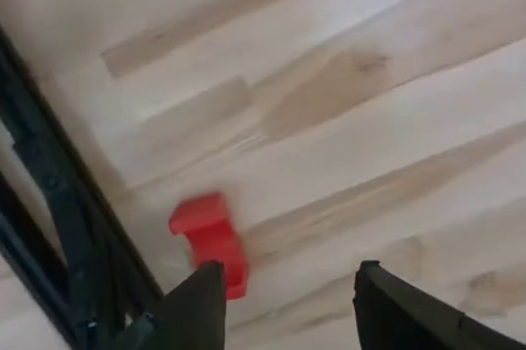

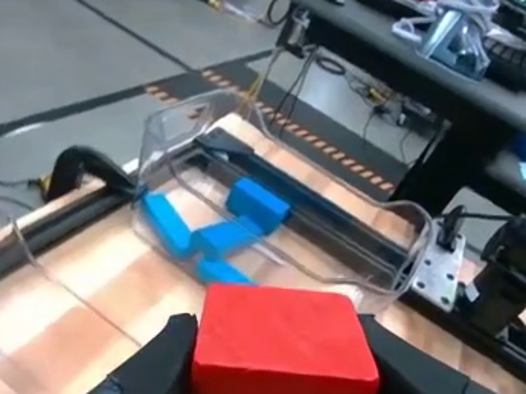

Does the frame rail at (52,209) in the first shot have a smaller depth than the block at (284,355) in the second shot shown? No.
